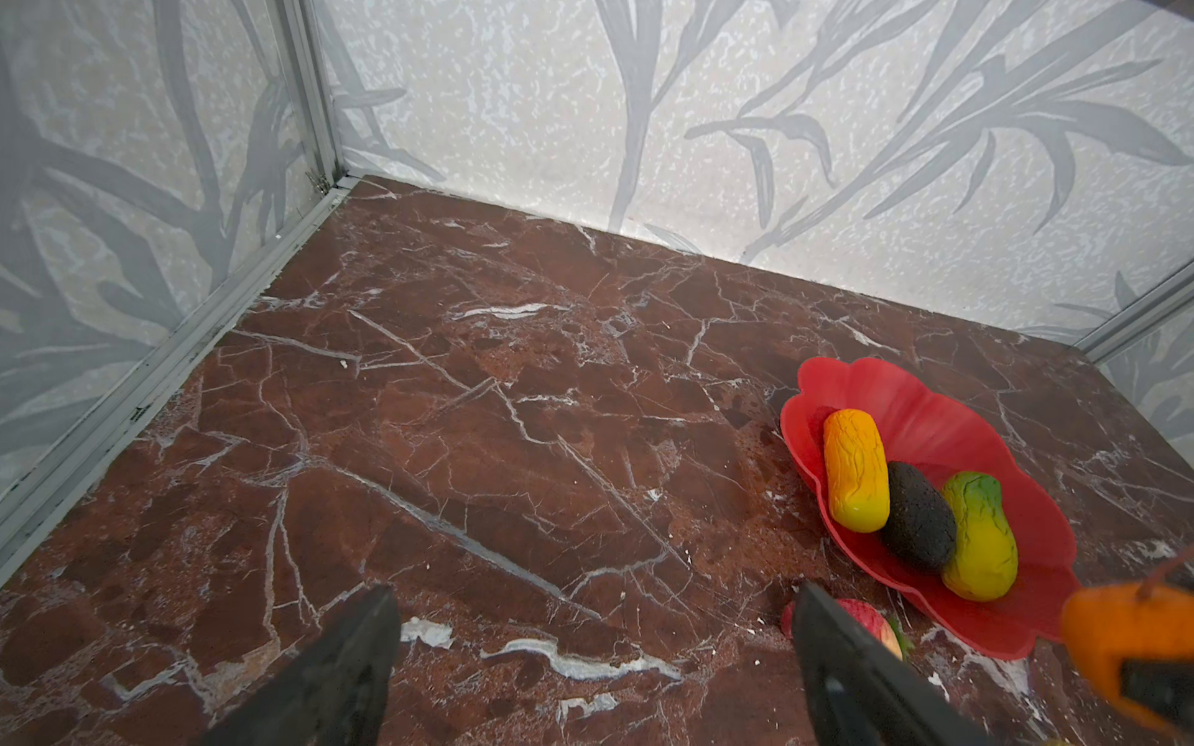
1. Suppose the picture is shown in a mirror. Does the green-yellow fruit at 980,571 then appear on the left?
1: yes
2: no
1
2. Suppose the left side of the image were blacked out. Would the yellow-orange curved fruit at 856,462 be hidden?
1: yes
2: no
2
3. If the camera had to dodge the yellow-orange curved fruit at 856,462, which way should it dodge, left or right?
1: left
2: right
1
